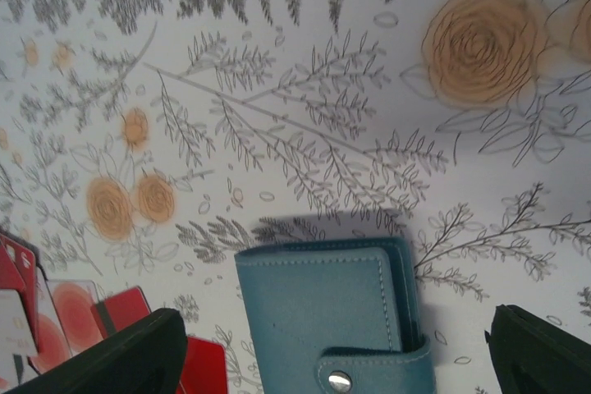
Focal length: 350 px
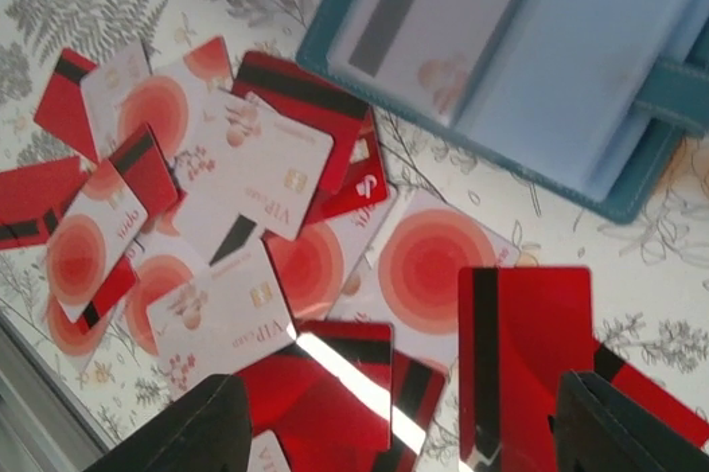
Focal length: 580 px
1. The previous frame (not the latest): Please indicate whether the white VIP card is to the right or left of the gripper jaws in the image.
Left
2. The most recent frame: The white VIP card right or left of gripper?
Left
